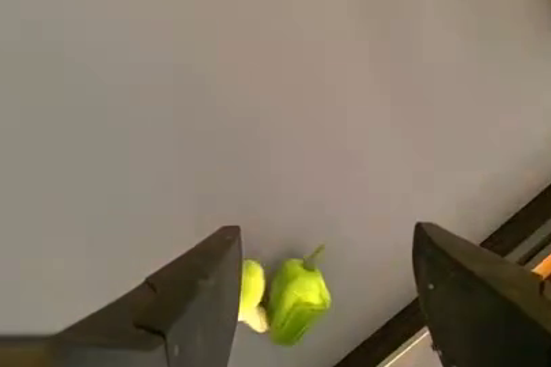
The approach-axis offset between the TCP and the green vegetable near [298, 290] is 6.5 centimeters.
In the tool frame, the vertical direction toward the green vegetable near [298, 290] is down.
